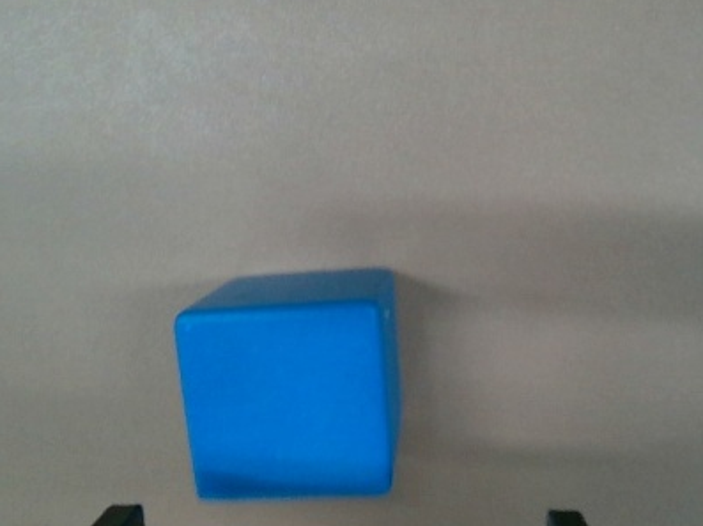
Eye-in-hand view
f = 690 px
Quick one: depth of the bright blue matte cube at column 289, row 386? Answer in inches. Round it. The depth is 6 inches.
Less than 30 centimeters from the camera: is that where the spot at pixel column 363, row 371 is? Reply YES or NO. YES
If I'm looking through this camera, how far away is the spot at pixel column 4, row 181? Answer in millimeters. The camera is 216 millimeters from the spot at pixel column 4, row 181.
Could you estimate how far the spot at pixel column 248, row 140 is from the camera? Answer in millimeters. Around 205 millimeters.
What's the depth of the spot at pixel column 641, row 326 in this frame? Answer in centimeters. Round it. Maybe 20 centimeters.
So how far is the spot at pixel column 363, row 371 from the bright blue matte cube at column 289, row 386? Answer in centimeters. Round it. About 2 centimeters, straight-line.
